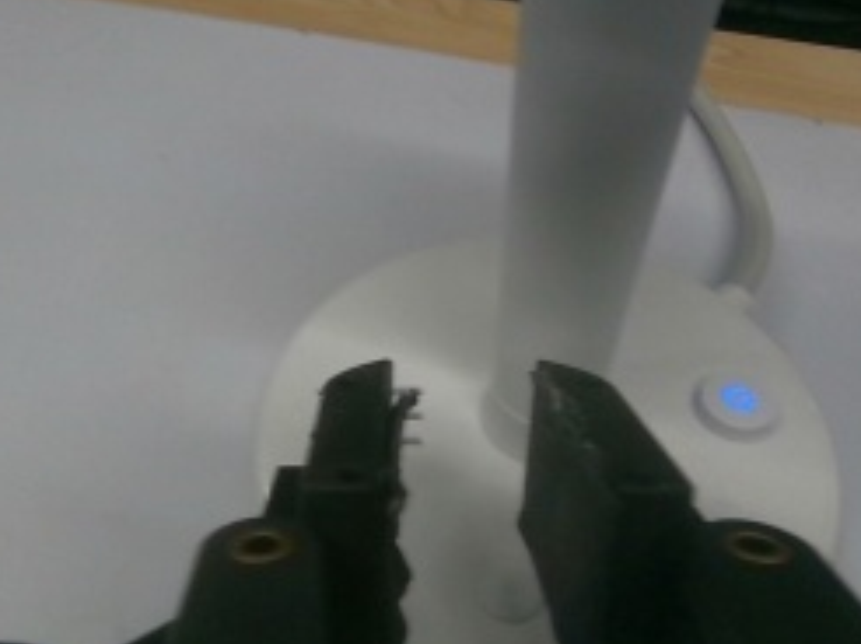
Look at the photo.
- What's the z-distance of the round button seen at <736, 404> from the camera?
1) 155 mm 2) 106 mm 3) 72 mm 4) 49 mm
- 1
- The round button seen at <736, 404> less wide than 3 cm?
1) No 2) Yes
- 2
